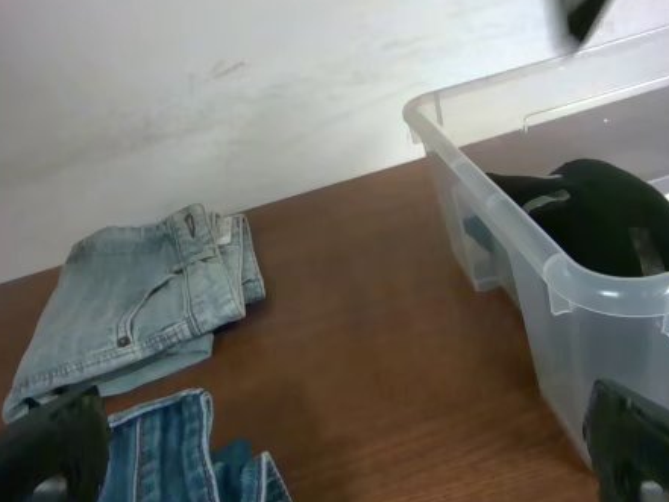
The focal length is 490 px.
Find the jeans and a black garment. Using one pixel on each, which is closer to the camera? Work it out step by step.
Jeans: at (161, 279), depth ≈ 47.3 cm
Black garment: at (613, 223), depth ≈ 30.4 cm
Comparison: 30.4 < 47.3
Closer: black garment
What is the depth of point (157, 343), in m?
0.38
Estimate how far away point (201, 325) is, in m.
0.39
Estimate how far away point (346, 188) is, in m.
0.62
